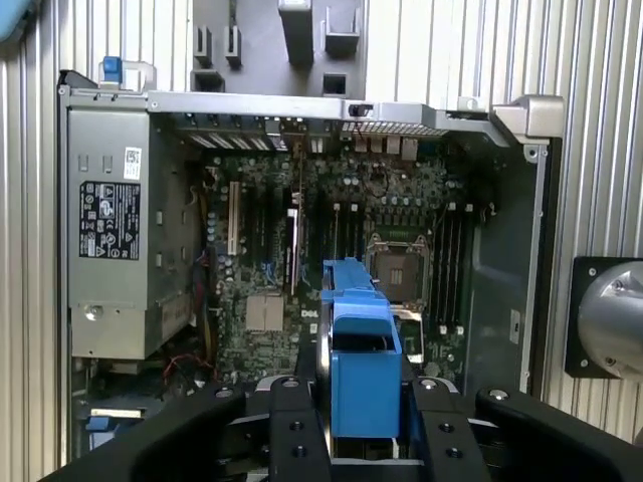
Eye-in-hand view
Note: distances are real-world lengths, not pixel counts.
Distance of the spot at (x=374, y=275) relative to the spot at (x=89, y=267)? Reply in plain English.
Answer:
As the crow flies, the spot at (x=89, y=267) to the spot at (x=374, y=275) is 29.7 cm.
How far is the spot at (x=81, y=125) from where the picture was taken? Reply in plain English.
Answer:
The distance between the lens and the spot at (x=81, y=125) is 32.1 cm.
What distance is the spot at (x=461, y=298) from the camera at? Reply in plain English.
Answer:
The spot at (x=461, y=298) sits 48.2 cm from the camera.
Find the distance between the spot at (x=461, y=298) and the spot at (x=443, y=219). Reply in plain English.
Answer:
From the spot at (x=461, y=298) to the spot at (x=443, y=219) it is 9.9 cm.
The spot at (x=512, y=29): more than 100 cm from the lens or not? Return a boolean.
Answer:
false
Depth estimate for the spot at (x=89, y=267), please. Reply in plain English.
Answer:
The camera sees the spot at (x=89, y=267) at a depth of 33.1 cm.
